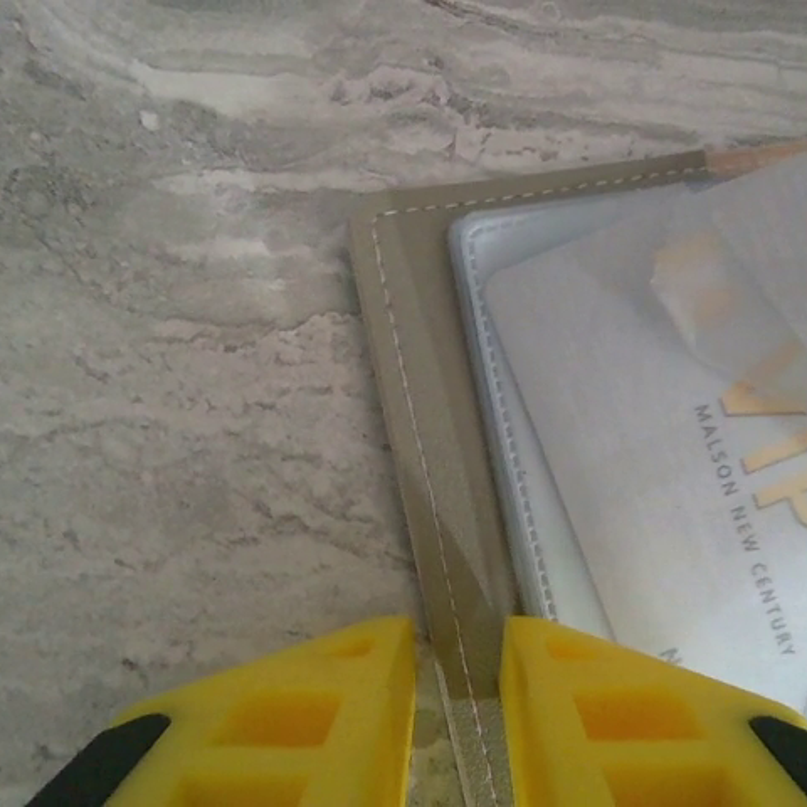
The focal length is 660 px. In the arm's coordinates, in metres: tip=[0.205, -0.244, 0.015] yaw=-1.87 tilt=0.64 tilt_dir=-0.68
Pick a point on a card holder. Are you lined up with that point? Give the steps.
Card holder: pixel (411, 387)
Going straight down, the gripper lands at: (455, 649)
Offset right in the image ≈ -0.007 m
Offset up in the image ≈ 0.037 m
Image right, in the arm's axes = (cos(yaw), sin(yaw)) = (cos(-1.87), sin(-1.87)) = (-0.295, -0.956)
Image up, in the arm's axes = (-sin(yaw), cos(yaw)) = (0.956, -0.295)
Move = offset right · image right + offset up · image up = -0.007 · (-0.295, -0.956) + 0.037 · (0.956, -0.295) = (0.037, -0.004) m
New position = tip + move = (0.205, -0.244) + (0.037, -0.004) = (0.242, -0.248) m
Distance to move = √(0.037² + (-0.004)²) = 0.037 m
Lined up (within 0.02 m)? 0.037 ≥ 0.02, so no
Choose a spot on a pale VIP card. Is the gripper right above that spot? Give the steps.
Pale VIP card: pixel (712, 506)
Going straight down, the gripper lands at: (455, 649)
Offset right in the image ≈ 0.035 m
Offset up in the image ≈ 0.020 m
Image right, in the arm's axes = (cos(yaw), sin(yaw)) = (cos(-1.87), sin(-1.87)) = (-0.295, -0.956)
Image up, in the arm's axes = (-sin(yaw), cos(yaw)) = (0.956, -0.295)
Move = offset right · image right + offset up · image up = 0.035 · (-0.295, -0.956) + 0.020 · (0.956, -0.295) = (0.009, -0.039) m
New position = tip + move = (0.205, -0.244) + (0.009, -0.039) = (0.214, -0.283) m
Distance to move = √(0.009² + (-0.039)²) = 0.040 m
Lined up (within 0.02 m)? 0.040 ≥ 0.02, so no
